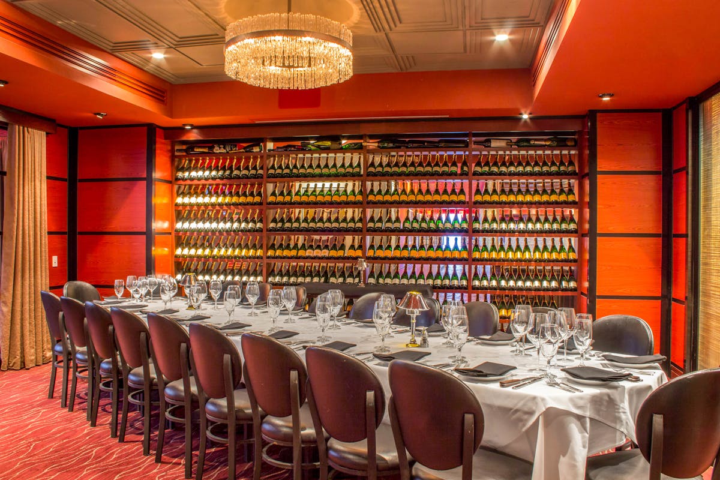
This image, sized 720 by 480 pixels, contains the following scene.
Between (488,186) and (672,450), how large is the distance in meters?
4.57

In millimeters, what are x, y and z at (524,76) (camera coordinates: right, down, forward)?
(1645, -1633, 5301)

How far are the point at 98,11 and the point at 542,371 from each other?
4058 mm

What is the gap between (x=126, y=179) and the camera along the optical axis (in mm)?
6367

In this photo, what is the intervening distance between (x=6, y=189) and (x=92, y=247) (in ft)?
4.13

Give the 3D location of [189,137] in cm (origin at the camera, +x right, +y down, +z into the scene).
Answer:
(-207, -124, 643)

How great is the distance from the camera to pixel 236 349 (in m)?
2.50

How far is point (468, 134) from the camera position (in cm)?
601

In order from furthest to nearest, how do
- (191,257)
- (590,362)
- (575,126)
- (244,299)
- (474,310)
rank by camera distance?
(191,257), (575,126), (244,299), (474,310), (590,362)

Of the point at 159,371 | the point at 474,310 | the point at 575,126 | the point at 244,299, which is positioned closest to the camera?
the point at 159,371

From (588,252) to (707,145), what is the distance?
4.63 feet

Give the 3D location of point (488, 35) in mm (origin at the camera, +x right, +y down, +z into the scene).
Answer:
(1075, -1714, 4453)

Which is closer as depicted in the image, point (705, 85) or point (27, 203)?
point (705, 85)

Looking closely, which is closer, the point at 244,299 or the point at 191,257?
the point at 244,299

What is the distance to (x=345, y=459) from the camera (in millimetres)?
2145

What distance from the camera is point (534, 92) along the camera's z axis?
201 inches

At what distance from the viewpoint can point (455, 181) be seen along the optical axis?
20.3 ft

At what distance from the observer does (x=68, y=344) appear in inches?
166

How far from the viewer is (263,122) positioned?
20.0 feet

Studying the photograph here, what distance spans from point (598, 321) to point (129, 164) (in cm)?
544

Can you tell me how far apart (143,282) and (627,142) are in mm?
4727

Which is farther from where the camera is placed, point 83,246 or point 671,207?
point 83,246

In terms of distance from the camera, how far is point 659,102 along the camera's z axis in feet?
16.3
